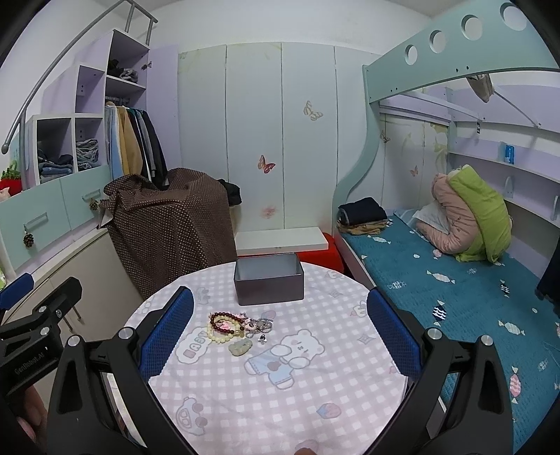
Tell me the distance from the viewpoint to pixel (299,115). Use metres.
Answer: 1.372 metres
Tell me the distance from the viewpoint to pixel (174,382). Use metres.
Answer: 0.252 metres
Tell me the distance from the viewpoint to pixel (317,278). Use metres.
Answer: 0.523 metres
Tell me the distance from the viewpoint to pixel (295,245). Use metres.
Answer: 1.400 metres
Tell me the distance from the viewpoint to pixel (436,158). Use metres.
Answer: 1.475 metres
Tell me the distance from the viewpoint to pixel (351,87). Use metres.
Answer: 1.290 metres
